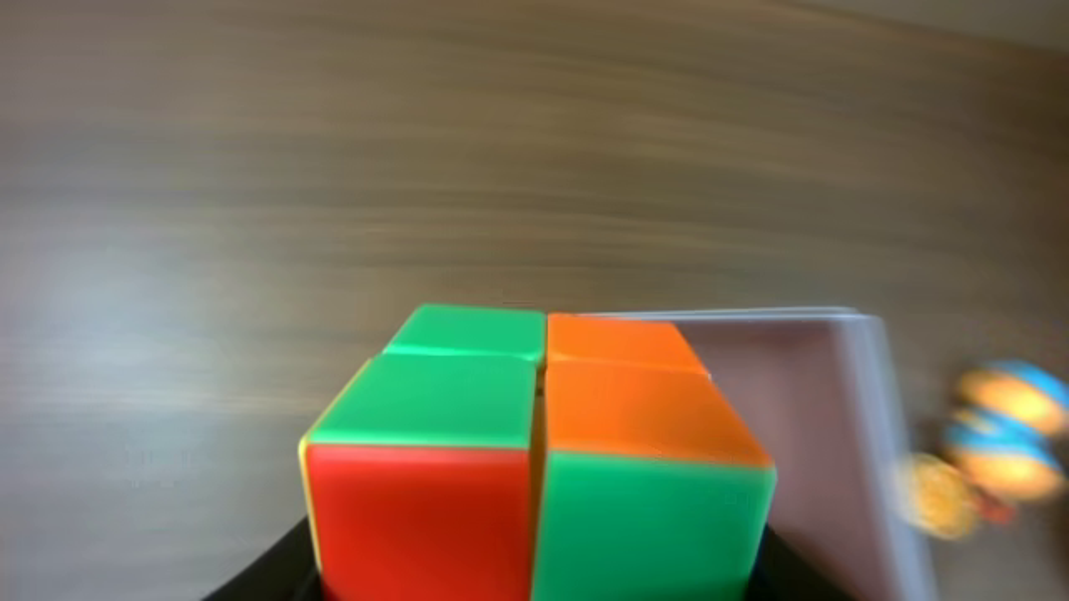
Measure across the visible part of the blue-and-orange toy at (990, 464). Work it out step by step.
Real size ≈ 12.3 cm
Edge pixels: (990, 363), (990, 520)
Apparent size = 520 - 363 = 157 px
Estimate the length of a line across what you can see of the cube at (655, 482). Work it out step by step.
Real size ≈ 2.4 cm
Edge pixels: (545, 475), (773, 490)
Apparent size = sqrt((773 - 545)^2 + (490 - 475)^2) = 228 px
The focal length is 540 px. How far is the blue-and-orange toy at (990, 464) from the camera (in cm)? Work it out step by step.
Distance from the camera = focal length * real size / apparent size = 540 * 12.3 / 157 = 42.3 cm
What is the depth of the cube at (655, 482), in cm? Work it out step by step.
Distance from the camera = focal length * real size / apparent size = 540 * 2.4 / 228 = 5.7 cm
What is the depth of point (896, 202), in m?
0.458
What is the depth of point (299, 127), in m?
0.368
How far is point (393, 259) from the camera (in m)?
0.360
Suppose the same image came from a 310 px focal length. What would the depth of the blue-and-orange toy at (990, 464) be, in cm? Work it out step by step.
Distance from the camera = focal length * real size / apparent size = 310 * 12.3 / 157 = 24.3 cm
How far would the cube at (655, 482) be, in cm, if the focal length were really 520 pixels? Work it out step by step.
Distance from the camera = focal length * real size / apparent size = 520 * 2.4 / 228 = 5.5 cm
